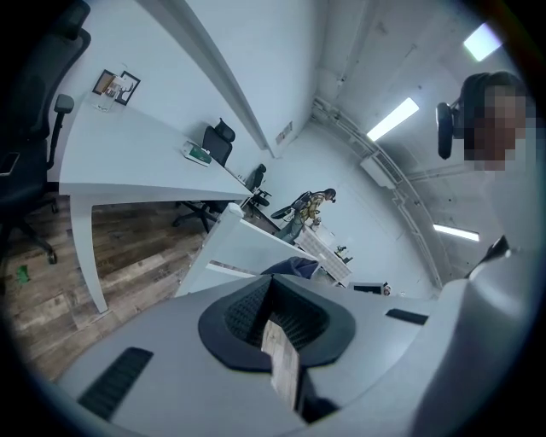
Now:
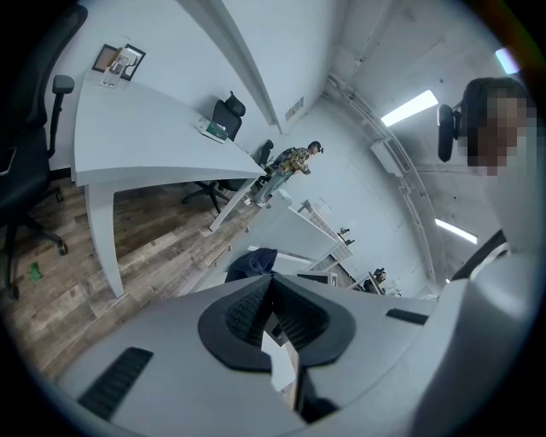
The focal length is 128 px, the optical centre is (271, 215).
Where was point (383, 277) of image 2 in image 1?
[387, 292]
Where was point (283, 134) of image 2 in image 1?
[275, 158]
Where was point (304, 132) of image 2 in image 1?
[296, 155]
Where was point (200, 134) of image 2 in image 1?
[183, 157]
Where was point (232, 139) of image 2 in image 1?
[222, 163]
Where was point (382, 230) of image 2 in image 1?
[381, 244]
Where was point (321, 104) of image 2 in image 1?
[309, 127]
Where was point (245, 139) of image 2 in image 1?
[238, 164]
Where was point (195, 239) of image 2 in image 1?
[183, 262]
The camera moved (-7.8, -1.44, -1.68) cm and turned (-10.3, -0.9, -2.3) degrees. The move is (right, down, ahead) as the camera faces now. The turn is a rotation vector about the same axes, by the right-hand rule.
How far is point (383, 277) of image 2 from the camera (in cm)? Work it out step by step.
Match in image 1: (387, 292)
Lens distortion: too large to triangulate
Depth by eye ~ 257.7 cm
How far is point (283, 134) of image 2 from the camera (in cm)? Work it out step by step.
Match in image 1: (275, 158)
Lens distortion: too large to triangulate
Depth by eye ~ 287.1 cm
